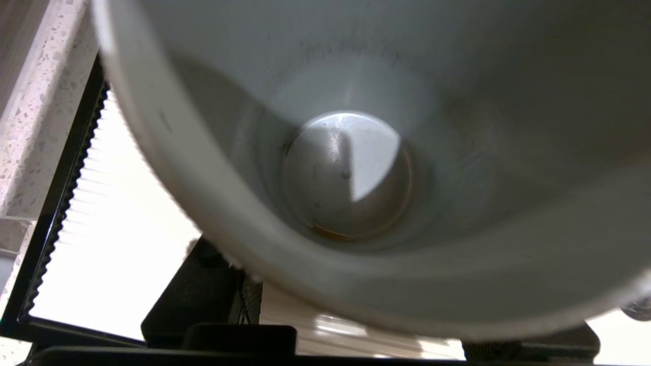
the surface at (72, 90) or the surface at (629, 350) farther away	The surface at (72, 90).
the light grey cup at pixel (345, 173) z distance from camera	6.0 inches.
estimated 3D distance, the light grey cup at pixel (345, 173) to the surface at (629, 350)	6.5 inches.
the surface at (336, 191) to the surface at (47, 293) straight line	5.4 inches.
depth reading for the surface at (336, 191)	6.0 inches.
